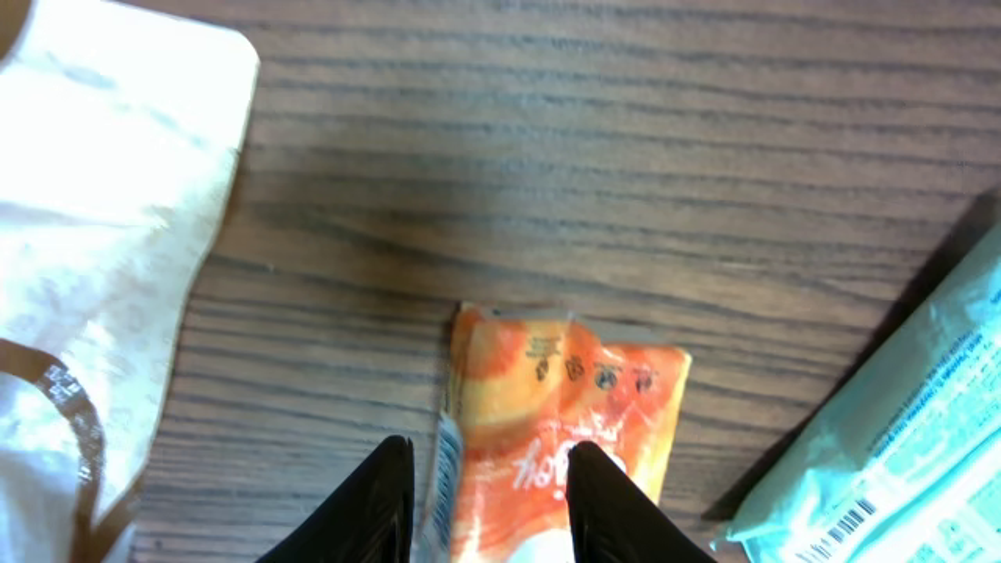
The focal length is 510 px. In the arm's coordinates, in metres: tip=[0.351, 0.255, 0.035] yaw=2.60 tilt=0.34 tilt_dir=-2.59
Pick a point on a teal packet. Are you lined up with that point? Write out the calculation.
Teal packet: at (881, 487)
Spot straight below the gripper: (472, 391)
Error right in the image ≈ 0.102 m
Error up in the image ≈ -0.023 m
Image right, in the arm's axes = (cos(yaw), sin(yaw)) = (cos(2.60), sin(2.60)) = (-0.857, 0.516)
Image up, in the arm's axes = (-sin(yaw), cos(yaw)) = (-0.516, -0.857)
Move = error right × image right + error up × image up = 0.102 × (-0.857, 0.516) + (-0.023) × (-0.516, -0.857) = (-0.076, 0.072) m
New position = tip + move = (0.351, 0.255) + (-0.076, 0.072) = (0.275, 0.327) m
Length of the move = √((-0.076)² + 0.072²) = 0.105 m
Lined up (within 0.02 m)? 0.105 ≥ 0.02, so no
